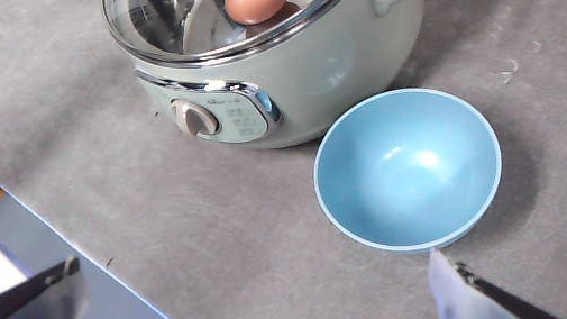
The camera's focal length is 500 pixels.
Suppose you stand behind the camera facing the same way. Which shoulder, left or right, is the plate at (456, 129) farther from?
Left.

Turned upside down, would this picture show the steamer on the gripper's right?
No.

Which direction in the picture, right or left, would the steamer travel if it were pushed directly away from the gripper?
Right.

